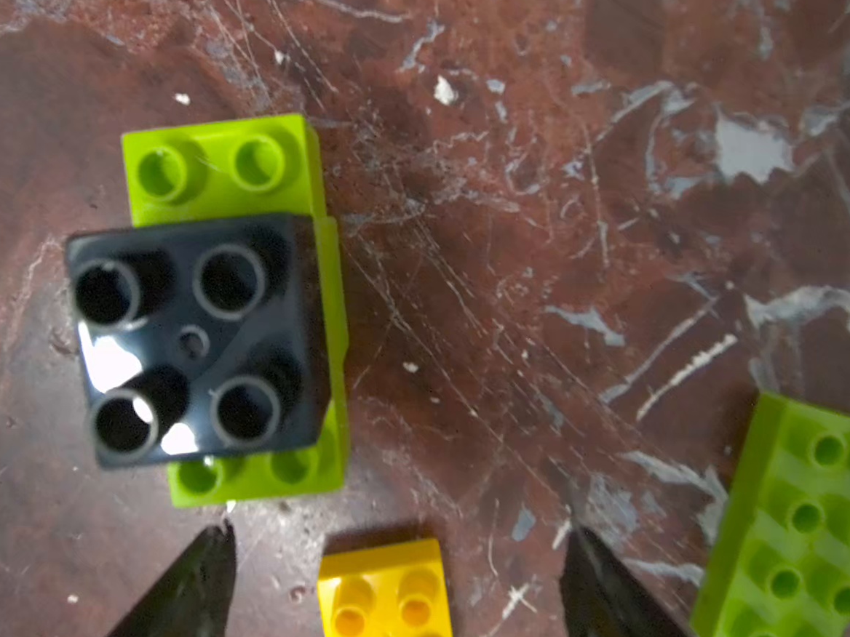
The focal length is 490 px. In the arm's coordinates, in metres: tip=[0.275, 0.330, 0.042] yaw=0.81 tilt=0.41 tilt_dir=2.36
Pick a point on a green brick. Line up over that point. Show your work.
Green brick: at (824, 467)
Where the gripper would land: (397, 464)
Offset right in the image ~ 0.101 m
Offset up in the image ~ 0.007 m
Image right, in the arm's axes = (cos(yaw), sin(yaw)) = (cos(0.81), sin(0.81)) = (0.689, 0.724)
Image up, in the arm's axes = (-sin(yaw), cos(yaw)) = (-0.724, 0.689)
Move = offset right * image right + offset up * image up = 0.101 * (0.689, 0.724) + 0.007 * (-0.724, 0.689) = (0.065, 0.078) m
Target = tip + move = (0.275, 0.330) + (0.065, 0.078) = (0.340, 0.408) m
Length of the move = sqrt(0.065**2 + 0.078**2) = 0.102 m
Lined up to begin with (within 0.02 m)? 0.102 >= 0.02, so no
